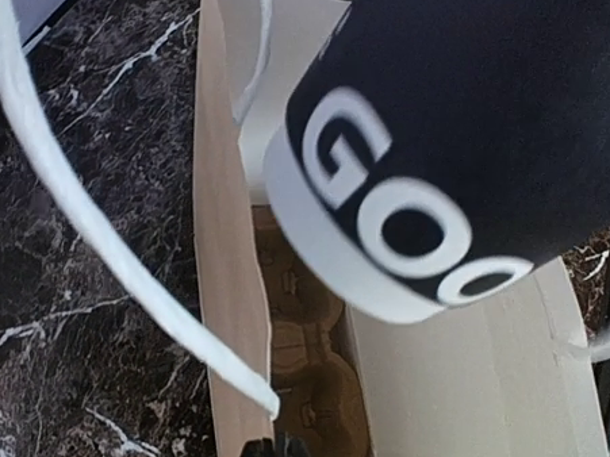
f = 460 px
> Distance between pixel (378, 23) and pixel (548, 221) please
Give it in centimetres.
4.2cm.
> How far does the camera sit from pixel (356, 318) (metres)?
0.343m.
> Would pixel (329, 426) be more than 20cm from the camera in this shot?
Yes.
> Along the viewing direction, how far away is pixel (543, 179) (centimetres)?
6.4cm.
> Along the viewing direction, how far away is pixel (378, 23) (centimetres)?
6.7cm.
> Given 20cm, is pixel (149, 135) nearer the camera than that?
No.
